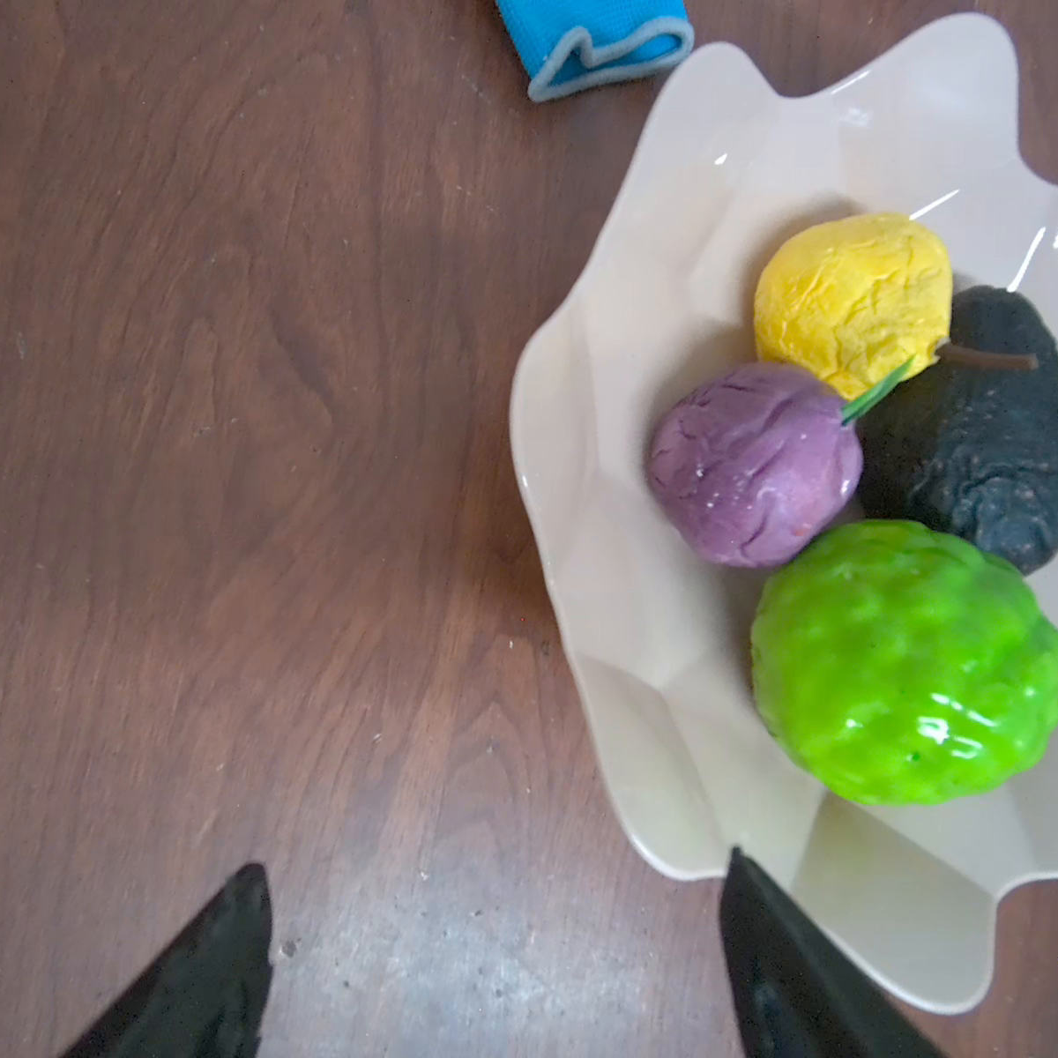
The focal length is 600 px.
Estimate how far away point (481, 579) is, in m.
0.20
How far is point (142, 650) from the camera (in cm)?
17.8
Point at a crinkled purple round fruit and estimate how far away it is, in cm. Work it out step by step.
Position in the image: (757, 450)
Edges: (693, 392), (819, 529)
Apparent span = √((819 − 693)² + (529 − 392)²) = 186 px
Real span ≈ 5.2 cm
Depth = focal length × real span ÷ apparent span = 600 × 5.2 ÷ 186 = 16.8 cm
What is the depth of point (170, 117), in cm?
18.9
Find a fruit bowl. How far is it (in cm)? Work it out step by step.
Position in the image: (752, 163)
Edges: (797, 99), (1009, 889)
Apparent span = √((1009 − 797)² + (889 − 99)²) = 818 px
Real span ≈ 23.1 cm
Depth = focal length × real span ÷ apparent span = 600 × 23.1 ÷ 818 = 16.9 cm
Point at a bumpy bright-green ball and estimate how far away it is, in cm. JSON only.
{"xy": [911, 651], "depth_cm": 15.2}
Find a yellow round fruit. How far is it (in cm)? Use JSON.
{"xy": [858, 284], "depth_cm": 17.5}
